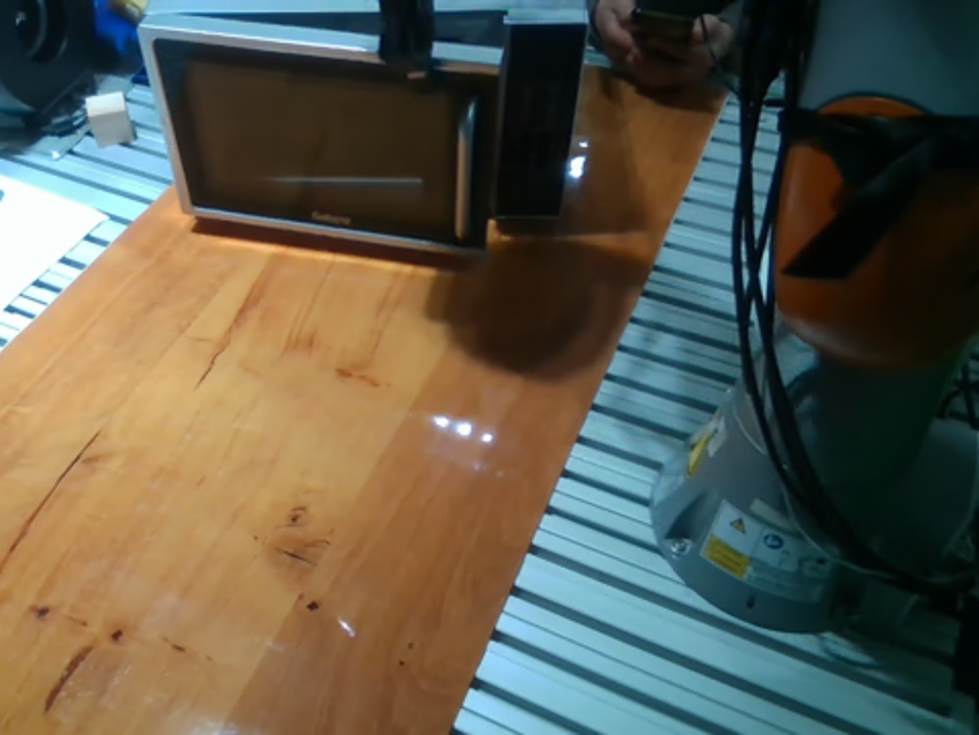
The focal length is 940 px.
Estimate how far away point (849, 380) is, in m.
0.528
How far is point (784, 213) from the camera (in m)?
0.522
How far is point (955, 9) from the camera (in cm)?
43.6
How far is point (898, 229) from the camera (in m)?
0.477
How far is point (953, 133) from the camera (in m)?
0.454
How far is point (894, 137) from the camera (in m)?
0.467
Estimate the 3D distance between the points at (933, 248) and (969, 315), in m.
0.047
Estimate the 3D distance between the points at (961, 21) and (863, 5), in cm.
4.5
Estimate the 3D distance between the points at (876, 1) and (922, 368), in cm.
19.3
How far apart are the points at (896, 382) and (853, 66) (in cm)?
17.2
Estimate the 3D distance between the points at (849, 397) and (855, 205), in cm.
11.7
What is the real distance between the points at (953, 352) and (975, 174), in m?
0.098
